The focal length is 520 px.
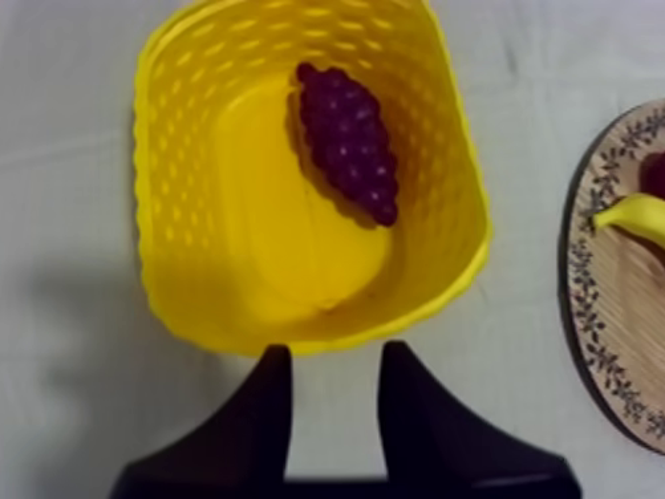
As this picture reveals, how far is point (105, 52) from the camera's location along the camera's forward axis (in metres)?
0.421

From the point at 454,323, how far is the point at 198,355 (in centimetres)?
19.3

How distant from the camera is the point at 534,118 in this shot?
39.6cm

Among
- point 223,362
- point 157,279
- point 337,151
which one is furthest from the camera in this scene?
point 223,362

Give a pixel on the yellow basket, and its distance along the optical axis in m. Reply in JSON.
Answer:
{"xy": [171, 199], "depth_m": 0.321}

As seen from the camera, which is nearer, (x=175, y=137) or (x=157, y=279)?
(x=157, y=279)

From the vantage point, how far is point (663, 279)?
36.7cm

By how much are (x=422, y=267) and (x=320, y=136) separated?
11.3cm

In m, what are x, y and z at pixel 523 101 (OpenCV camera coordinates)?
(0.161, -0.124, 0.398)

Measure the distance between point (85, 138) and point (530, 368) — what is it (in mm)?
415

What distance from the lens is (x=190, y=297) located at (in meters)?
0.307

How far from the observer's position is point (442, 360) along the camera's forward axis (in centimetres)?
36.8

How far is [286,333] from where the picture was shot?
319mm

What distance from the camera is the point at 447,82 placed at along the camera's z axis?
28.8 centimetres

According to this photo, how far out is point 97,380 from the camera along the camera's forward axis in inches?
14.66

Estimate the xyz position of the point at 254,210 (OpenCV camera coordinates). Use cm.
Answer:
(-6.0, -3.0, 39.0)

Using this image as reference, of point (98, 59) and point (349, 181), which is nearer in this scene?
point (349, 181)

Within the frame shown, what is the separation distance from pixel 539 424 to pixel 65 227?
0.417 m
